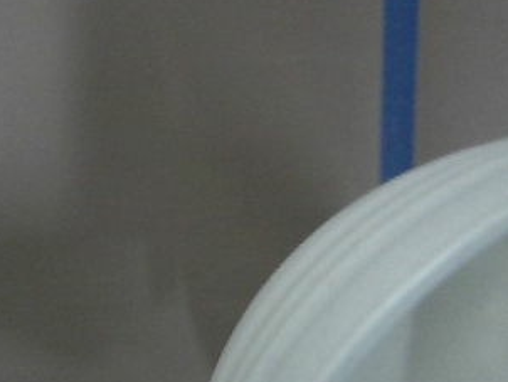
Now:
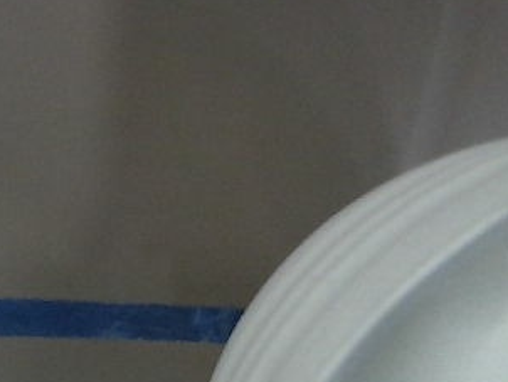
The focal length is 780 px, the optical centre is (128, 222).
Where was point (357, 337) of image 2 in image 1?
moved
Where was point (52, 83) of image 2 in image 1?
out of view
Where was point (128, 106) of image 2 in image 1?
out of view
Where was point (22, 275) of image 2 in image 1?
out of view
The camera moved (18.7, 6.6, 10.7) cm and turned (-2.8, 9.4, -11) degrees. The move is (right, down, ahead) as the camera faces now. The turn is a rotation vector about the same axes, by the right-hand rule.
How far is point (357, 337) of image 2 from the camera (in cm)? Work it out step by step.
In image 1: it moved, so can't triangulate
Estimated depth ≈ 11.9 cm
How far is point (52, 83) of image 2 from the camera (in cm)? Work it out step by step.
In image 1: out of view, so can't triangulate
Estimated depth ≈ 17.3 cm
